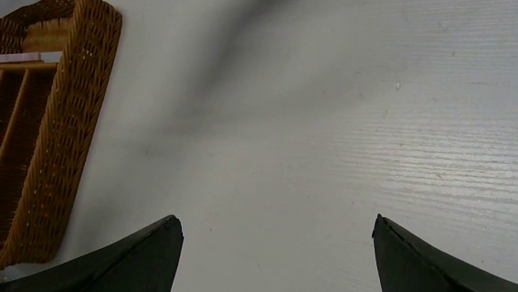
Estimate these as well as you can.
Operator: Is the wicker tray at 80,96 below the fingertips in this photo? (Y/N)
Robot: N
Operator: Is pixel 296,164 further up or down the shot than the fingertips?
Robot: up
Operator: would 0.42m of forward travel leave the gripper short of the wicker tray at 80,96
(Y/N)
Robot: N
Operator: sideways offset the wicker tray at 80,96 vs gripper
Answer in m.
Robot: 0.275m to the left
